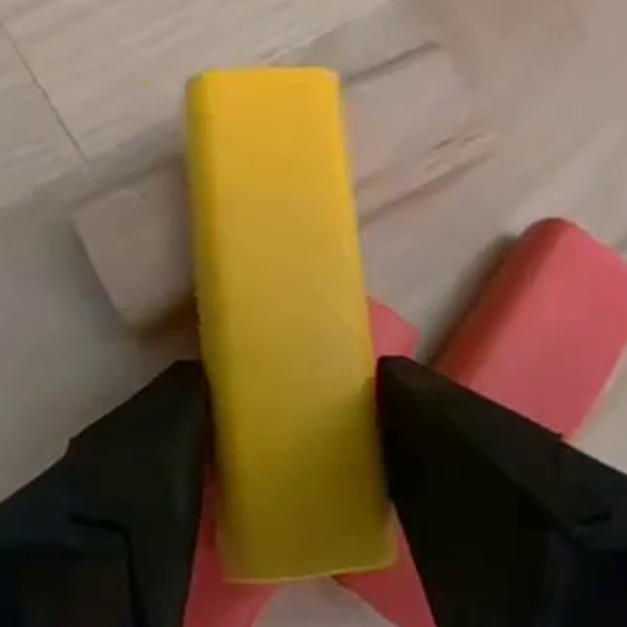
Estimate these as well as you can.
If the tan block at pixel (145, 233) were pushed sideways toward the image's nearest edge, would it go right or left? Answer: left
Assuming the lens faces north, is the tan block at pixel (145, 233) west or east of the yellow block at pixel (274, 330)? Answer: west
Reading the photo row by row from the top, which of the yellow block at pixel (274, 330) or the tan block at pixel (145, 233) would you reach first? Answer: the tan block
